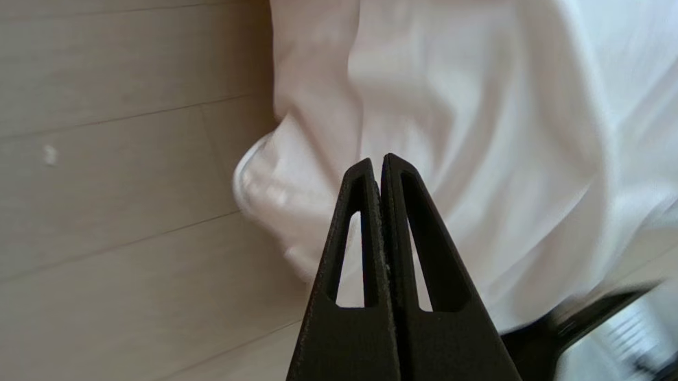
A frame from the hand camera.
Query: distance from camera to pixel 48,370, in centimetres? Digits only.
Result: 57.1
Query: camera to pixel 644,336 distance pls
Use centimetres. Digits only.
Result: 54.9
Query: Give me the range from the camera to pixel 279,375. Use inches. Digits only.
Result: 27.2
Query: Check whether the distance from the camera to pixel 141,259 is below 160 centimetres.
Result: yep
